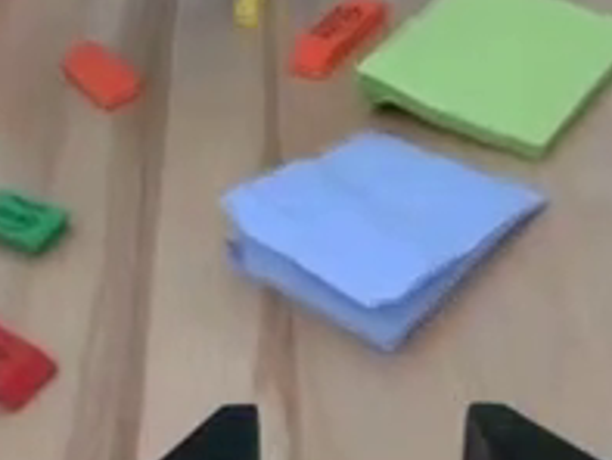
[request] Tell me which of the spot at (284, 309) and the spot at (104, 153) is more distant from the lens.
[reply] the spot at (104, 153)
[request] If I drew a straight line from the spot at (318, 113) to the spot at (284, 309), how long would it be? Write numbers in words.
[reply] ten centimetres
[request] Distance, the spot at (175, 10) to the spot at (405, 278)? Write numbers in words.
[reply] twenty-four centimetres
